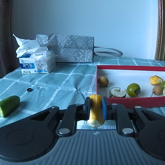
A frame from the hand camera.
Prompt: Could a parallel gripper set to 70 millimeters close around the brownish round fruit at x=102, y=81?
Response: yes

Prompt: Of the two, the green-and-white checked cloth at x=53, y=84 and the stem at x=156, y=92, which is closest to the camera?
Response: stem

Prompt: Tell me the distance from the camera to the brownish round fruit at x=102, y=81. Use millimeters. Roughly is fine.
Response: 288

